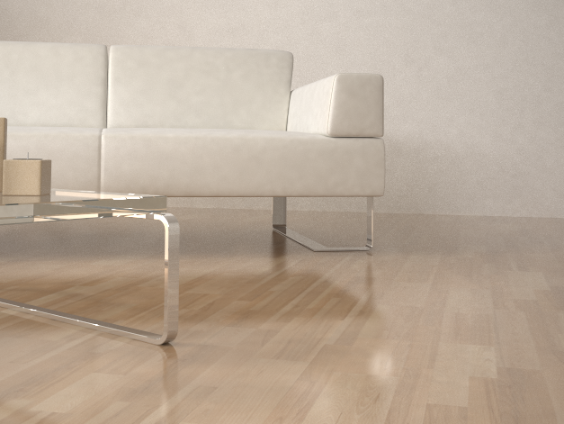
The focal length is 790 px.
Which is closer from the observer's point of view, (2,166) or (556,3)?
(2,166)

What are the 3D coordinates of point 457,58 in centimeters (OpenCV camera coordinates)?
(93, -81, 413)

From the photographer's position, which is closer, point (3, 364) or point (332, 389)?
point (332, 389)

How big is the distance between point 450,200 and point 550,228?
29.5 inches

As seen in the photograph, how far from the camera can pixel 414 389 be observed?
114cm

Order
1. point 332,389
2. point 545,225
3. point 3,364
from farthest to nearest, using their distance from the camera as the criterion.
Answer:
point 545,225 > point 3,364 > point 332,389

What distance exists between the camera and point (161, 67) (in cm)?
298

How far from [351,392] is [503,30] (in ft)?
11.0

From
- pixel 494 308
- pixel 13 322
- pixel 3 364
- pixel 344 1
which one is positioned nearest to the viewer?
pixel 3 364

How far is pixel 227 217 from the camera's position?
3.91 m

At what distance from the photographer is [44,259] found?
2372 millimetres

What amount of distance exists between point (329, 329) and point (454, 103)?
2884 mm

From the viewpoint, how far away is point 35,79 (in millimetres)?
2873

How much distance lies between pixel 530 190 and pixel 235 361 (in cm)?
315

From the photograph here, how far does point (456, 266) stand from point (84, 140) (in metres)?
1.15

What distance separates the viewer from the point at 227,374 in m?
1.20

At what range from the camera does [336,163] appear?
2.47 meters

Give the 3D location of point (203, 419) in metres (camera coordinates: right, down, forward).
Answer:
(-0.10, 0.25, 1.00)

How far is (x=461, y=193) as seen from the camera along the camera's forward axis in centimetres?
418

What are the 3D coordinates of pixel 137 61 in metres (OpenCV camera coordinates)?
(-0.56, -0.57, 2.97)

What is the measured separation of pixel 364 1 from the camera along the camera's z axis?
4.22 metres

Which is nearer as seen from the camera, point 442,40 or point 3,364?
point 3,364

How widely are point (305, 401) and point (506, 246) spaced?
191 centimetres
